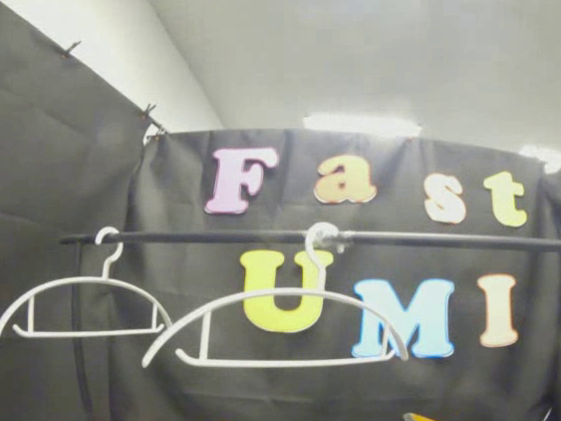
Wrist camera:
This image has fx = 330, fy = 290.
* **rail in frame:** yes
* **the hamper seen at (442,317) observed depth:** not visible
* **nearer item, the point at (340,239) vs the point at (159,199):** the point at (340,239)
